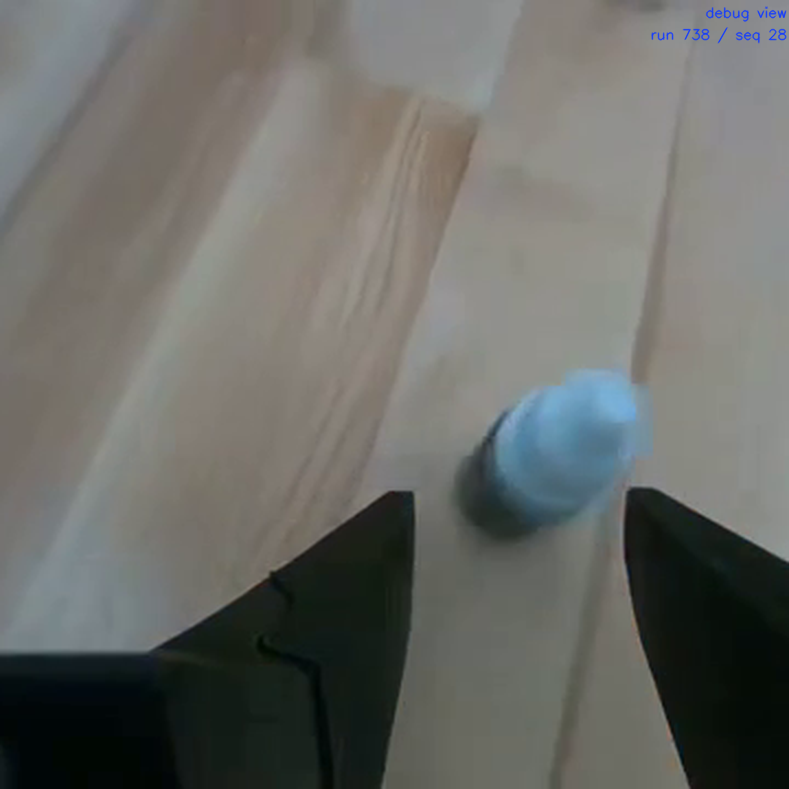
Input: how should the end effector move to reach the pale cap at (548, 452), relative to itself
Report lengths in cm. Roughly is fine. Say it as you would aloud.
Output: Zero centimetres right, one centimetre up and zero centimetres forward
